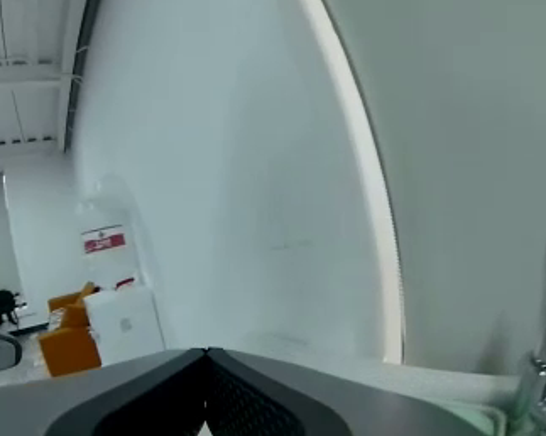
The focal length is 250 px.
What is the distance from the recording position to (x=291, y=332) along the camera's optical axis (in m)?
0.497

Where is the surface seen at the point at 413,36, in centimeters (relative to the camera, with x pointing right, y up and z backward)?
(26.6, 32.0, -39.5)

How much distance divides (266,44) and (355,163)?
26.9 centimetres

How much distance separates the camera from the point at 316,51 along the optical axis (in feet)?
1.482

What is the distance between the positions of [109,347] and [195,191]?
2.734 ft

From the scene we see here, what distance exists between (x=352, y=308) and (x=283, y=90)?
379 millimetres

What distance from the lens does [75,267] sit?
320.3 cm

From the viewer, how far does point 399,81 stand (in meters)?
0.434

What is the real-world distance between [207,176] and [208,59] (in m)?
0.286

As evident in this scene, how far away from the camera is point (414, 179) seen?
17.69 inches

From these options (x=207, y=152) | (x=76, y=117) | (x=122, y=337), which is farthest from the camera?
(x=76, y=117)

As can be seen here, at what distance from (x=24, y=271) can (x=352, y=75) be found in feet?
15.268

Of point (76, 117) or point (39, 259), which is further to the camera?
point (39, 259)

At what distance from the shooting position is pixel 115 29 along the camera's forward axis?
0.970 meters

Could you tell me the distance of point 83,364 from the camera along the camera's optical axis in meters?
1.405

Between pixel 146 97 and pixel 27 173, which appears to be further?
pixel 27 173

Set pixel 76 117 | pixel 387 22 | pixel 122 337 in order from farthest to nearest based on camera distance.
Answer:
pixel 76 117 → pixel 122 337 → pixel 387 22

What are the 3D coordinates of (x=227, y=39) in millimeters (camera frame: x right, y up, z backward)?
(-82, 388, -486)

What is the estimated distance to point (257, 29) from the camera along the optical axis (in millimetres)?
429

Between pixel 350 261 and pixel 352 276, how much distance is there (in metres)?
0.025

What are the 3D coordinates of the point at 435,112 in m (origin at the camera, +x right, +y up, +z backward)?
(0.284, 0.177, -0.406)

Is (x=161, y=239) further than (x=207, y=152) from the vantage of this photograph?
Yes

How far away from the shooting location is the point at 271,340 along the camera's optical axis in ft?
1.753
